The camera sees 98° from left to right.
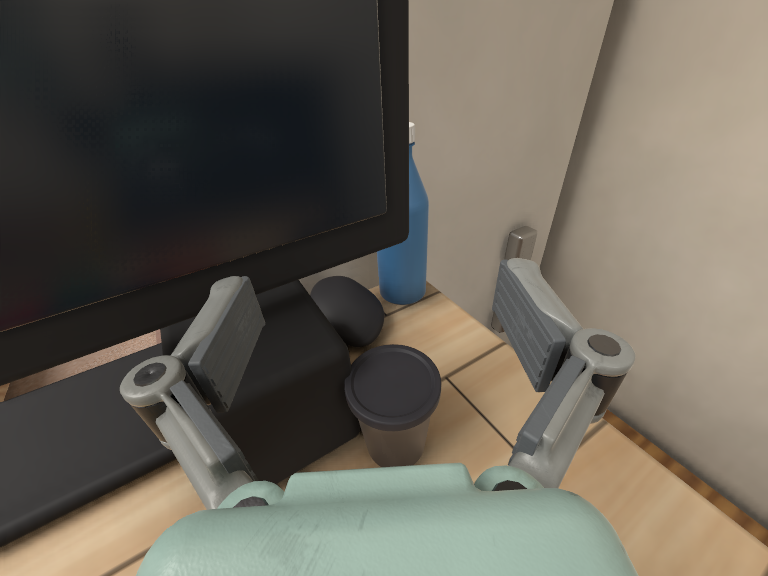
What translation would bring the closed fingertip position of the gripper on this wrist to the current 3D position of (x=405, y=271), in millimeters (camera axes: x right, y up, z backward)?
(30, 22, -282)

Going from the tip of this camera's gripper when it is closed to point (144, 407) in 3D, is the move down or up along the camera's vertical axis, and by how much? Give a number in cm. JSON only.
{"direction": "down", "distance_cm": 3.0}

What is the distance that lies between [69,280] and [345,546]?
214 millimetres

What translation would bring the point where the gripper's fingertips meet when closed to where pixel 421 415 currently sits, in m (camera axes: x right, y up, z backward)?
(0.028, -0.084, -0.089)

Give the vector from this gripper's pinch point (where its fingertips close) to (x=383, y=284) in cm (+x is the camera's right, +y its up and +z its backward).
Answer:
(0.2, 0.6, -31.0)

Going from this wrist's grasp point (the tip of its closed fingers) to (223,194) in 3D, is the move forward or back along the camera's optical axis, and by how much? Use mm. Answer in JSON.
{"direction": "forward", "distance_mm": 61}

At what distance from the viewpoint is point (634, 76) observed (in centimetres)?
66.3

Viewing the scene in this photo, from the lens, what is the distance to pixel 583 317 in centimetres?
95.3

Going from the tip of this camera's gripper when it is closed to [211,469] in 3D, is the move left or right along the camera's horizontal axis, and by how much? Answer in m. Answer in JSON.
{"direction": "left", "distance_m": 0.034}

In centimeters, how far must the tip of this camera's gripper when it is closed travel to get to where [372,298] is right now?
29.0

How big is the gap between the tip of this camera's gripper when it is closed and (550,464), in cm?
8.3

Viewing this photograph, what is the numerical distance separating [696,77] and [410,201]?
63.0cm

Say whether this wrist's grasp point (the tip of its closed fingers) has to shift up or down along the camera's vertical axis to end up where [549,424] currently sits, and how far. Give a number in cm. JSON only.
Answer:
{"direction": "down", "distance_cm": 2.9}

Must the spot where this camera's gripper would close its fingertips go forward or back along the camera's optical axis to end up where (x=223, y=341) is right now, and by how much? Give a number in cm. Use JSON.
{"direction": "back", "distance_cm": 3.1}

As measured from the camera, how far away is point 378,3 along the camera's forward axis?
0.197 m

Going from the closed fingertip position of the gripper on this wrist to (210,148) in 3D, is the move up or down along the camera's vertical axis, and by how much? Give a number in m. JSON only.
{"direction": "up", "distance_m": 0.078}

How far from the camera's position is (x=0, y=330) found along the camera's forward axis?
0.174 meters

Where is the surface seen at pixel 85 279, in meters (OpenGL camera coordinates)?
(-0.163, 0.005, -0.182)

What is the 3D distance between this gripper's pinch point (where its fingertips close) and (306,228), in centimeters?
12.1
